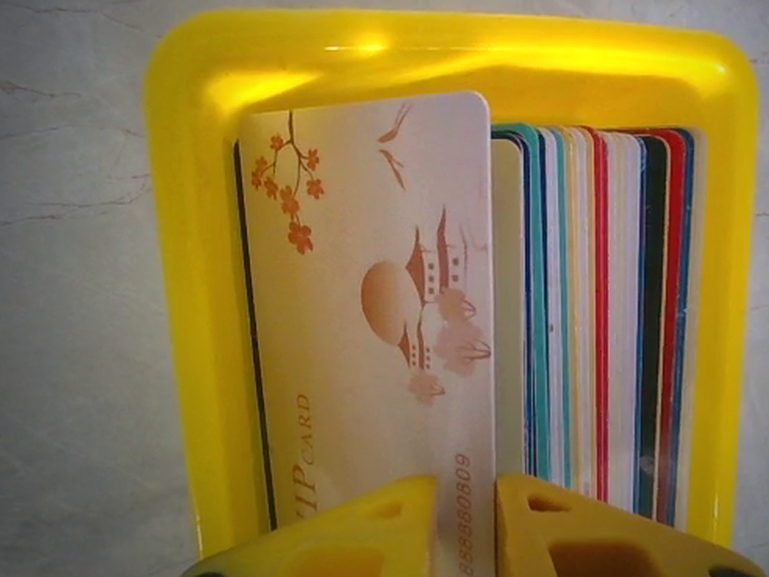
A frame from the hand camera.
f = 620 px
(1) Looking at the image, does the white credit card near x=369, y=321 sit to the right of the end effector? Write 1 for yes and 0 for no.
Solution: 0
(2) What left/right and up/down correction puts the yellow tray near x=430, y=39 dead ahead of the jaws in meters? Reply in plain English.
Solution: Go 0.007 m to the left and 0.061 m up.
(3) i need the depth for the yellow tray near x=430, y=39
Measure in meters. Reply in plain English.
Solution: It's 0.120 m away.
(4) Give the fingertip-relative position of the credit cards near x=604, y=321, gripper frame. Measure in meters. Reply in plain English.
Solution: The fingertips need to go 0.026 m to the right, 0.014 m up and 0.033 m forward.
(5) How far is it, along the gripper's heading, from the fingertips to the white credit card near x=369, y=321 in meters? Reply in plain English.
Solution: It's 0.015 m.
